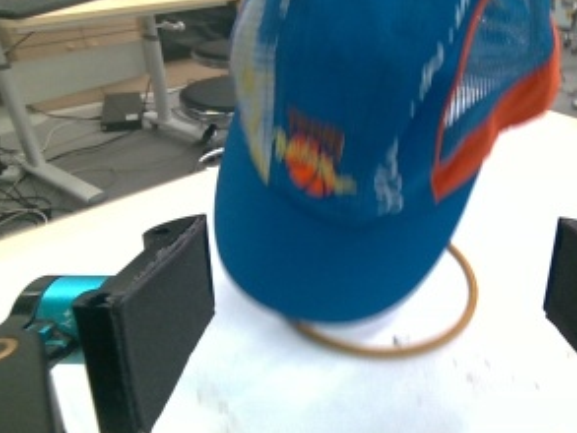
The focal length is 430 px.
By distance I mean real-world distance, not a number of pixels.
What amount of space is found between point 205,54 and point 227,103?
0.51m

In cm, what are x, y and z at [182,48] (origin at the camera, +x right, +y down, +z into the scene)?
(-61.2, -98.5, 258.2)

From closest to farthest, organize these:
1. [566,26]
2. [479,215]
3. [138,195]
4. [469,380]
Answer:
[469,380] < [479,215] < [138,195] < [566,26]

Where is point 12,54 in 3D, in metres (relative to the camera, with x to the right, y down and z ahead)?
(-0.904, -0.538, 1.520)

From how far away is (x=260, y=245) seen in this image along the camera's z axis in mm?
219

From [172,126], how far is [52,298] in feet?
6.76

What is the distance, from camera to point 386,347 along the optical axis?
0.891ft

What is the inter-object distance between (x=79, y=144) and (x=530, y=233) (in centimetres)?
199.3

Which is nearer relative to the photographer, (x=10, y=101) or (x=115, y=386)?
(x=115, y=386)

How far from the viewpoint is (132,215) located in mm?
437

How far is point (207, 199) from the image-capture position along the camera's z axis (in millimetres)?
452

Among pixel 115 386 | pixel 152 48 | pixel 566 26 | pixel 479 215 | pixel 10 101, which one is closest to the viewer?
pixel 115 386

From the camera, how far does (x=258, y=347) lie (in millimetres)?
277

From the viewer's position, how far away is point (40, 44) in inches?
61.03

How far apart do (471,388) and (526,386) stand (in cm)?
3.5

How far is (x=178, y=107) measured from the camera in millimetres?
2353

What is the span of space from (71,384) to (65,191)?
1485mm

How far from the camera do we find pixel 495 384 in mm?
246

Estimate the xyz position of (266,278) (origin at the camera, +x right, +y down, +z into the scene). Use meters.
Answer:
(-0.011, 0.032, 0.224)

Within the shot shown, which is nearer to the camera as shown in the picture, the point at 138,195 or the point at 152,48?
the point at 138,195

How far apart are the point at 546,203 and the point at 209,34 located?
2596 mm

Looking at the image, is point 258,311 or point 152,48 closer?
point 258,311

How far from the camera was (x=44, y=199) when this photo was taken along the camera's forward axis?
1.58 m
